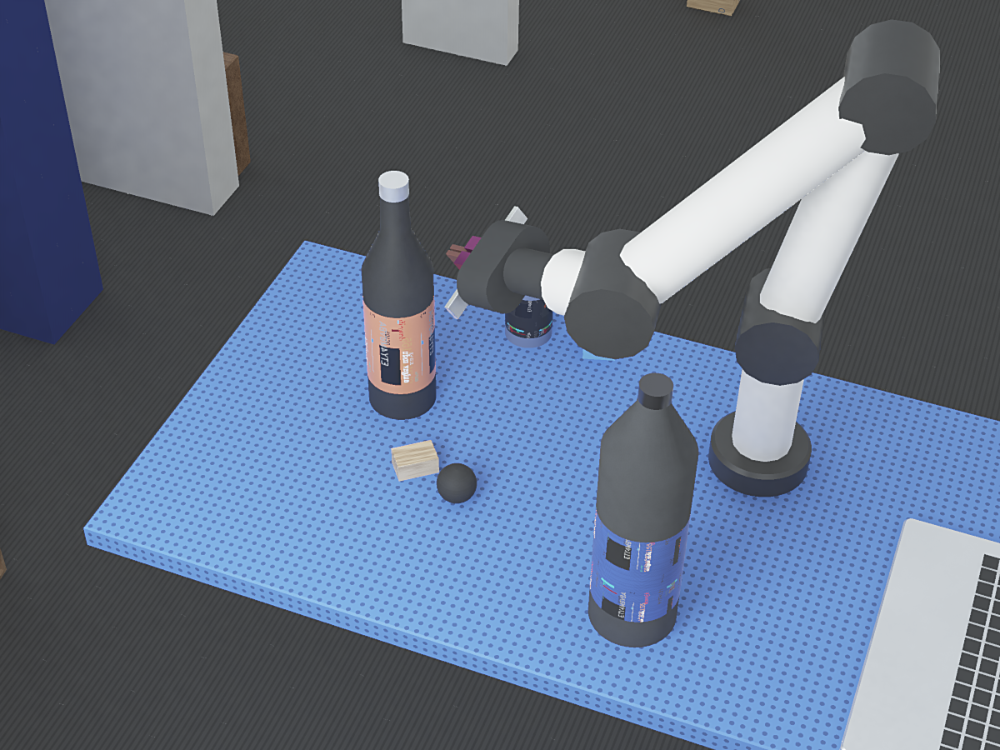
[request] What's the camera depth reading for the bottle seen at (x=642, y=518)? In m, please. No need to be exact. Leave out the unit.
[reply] 1.5
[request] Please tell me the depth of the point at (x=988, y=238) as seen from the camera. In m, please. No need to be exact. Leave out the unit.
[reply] 3.5
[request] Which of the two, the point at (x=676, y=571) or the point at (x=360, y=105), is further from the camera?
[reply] point at (x=360, y=105)
